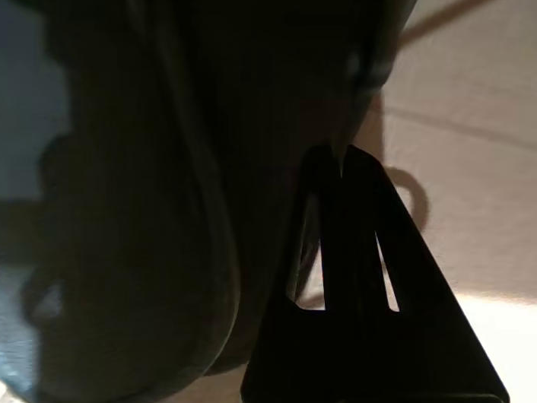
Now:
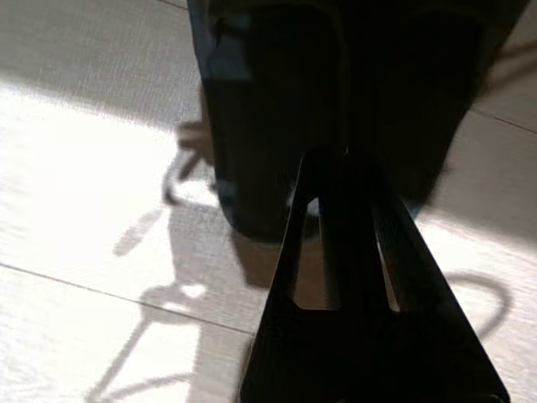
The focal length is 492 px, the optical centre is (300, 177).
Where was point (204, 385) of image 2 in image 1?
out of view
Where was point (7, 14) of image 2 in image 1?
out of view
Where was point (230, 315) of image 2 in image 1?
out of view
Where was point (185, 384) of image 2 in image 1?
out of view
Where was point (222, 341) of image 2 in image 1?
out of view
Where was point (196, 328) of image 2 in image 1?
out of view
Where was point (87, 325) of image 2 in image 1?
out of view
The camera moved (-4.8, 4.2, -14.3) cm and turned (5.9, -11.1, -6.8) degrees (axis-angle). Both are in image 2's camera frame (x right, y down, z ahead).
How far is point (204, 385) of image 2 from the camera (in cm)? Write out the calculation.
In image 1: out of view, so can't triangulate
Estimated depth ≈ 33.7 cm
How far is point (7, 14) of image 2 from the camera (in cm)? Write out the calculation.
In image 1: out of view, so can't triangulate
Estimated depth ≈ 27.7 cm
